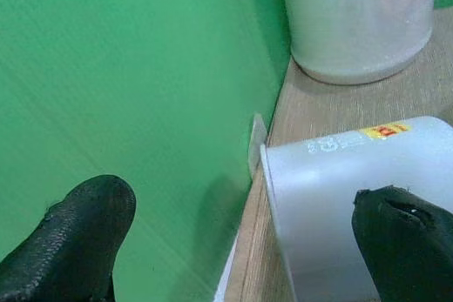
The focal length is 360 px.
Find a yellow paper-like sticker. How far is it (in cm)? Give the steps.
Position in the image: (386, 130)
Edge pixels: (366, 134), (409, 127)
Apparent size = √((409 − 366)² + (134 − 127)²) = 44 px
Actual size ≈ 2.0 cm
Distance from the camera = focal length × actual size / apparent size = 360 × 2.0 / 44 = 16.4 cm
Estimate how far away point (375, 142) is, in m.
0.17
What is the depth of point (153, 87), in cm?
17.8
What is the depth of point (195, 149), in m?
0.21
